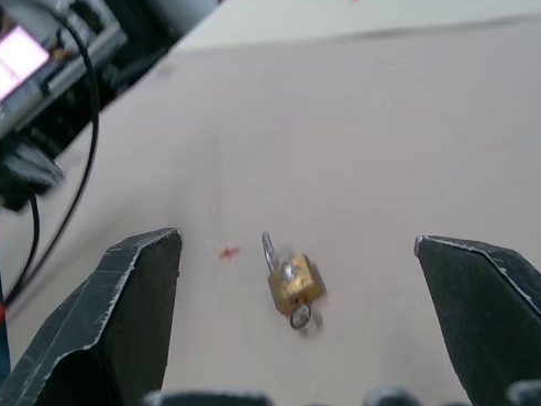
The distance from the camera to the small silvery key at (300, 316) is 19.6 cm.
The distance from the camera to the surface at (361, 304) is 18.0 cm.
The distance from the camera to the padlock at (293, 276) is 20.6 cm.
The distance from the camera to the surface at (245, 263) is 24.1 cm.
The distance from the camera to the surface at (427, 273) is 9.8 cm.
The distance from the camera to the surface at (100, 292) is 6.6 cm.
